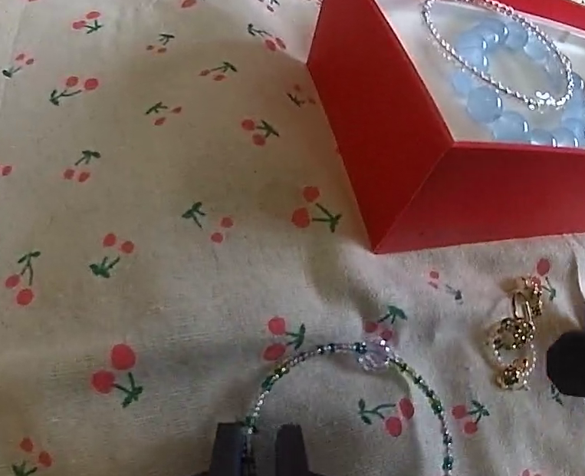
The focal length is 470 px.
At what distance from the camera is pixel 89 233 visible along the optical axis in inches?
5.07

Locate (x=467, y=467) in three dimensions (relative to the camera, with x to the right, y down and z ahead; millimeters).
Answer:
(55, 67, 125)

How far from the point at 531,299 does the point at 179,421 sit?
5.14 inches

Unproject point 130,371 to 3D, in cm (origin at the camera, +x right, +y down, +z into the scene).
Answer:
(-4.1, 3.3, 11.2)

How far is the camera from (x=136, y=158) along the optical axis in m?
0.142

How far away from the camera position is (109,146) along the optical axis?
0.146 metres

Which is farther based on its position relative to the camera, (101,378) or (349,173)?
(349,173)

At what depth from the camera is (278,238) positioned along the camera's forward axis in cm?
13.7

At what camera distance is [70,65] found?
6.33 inches

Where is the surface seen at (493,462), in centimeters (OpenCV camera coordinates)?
(6.5, 6.7, 12.7)

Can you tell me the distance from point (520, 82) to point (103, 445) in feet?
0.593

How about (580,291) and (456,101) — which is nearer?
(456,101)

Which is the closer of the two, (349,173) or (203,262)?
(203,262)

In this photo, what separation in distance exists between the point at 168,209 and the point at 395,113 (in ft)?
0.228

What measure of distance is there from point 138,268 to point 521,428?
13.1cm

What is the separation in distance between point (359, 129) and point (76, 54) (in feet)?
0.370

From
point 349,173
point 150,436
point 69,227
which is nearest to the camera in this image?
point 150,436

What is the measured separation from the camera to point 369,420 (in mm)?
125

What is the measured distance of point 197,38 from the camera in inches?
6.75

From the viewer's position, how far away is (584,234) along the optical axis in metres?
0.179

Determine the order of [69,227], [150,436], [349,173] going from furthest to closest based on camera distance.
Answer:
1. [349,173]
2. [69,227]
3. [150,436]

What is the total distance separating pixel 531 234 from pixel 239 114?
0.382 feet

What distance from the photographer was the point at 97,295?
0.118 m
